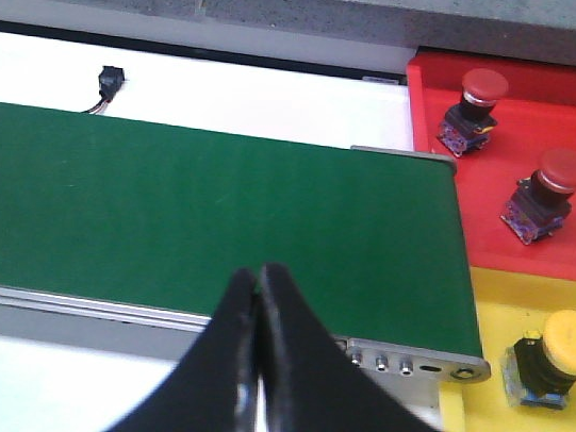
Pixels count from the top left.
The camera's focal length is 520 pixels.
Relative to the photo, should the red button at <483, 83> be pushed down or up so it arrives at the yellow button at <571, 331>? Down
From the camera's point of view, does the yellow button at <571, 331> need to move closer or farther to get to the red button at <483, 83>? Farther
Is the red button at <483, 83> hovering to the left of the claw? No
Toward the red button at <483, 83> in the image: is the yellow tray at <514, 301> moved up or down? Up
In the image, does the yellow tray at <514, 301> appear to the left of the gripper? No
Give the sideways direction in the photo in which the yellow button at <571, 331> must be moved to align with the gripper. Left
